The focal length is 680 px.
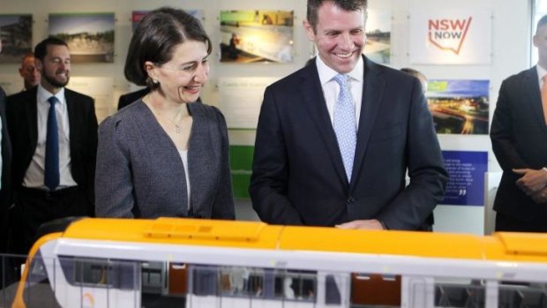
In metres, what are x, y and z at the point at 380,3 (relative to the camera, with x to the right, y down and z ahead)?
(0.83, -1.16, 5.26)

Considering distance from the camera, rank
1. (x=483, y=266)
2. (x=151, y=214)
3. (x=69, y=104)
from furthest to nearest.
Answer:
(x=69, y=104) > (x=151, y=214) > (x=483, y=266)

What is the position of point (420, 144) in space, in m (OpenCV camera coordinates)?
(0.46, -0.03, 2.16)

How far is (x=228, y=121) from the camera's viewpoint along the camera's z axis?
543 centimetres

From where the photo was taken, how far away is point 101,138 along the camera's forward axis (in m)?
2.03

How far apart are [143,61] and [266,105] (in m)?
0.44

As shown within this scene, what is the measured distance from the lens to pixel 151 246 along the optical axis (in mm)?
1328

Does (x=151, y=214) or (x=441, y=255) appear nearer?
(x=441, y=255)

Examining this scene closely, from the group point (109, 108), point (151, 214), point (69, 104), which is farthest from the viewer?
point (109, 108)

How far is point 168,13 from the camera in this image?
79.7 inches

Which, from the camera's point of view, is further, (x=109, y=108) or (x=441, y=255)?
(x=109, y=108)

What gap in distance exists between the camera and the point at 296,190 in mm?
2223

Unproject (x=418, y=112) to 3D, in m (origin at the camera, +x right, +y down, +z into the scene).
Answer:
(0.46, -0.13, 2.18)

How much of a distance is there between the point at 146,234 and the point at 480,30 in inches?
172

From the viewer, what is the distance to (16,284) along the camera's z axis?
1.47 m

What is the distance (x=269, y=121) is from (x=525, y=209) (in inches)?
81.2

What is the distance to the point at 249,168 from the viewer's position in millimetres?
5410

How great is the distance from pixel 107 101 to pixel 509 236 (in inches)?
182

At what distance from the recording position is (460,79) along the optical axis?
5.19m

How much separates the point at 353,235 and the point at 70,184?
3574 mm

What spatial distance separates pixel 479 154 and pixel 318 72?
10.8 ft

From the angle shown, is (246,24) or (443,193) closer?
(443,193)

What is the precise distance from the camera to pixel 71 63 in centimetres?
557
